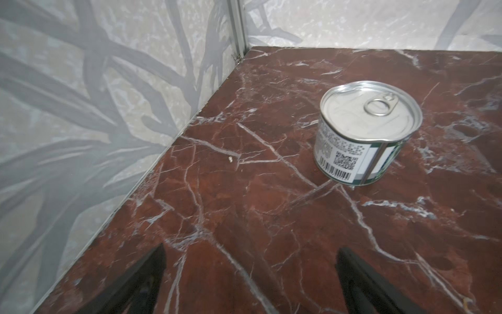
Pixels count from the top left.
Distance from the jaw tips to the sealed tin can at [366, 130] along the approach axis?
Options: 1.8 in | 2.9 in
2.9 in
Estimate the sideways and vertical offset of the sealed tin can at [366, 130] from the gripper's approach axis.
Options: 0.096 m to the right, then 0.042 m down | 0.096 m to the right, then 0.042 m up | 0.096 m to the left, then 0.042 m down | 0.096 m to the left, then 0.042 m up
0.096 m to the right, then 0.042 m up
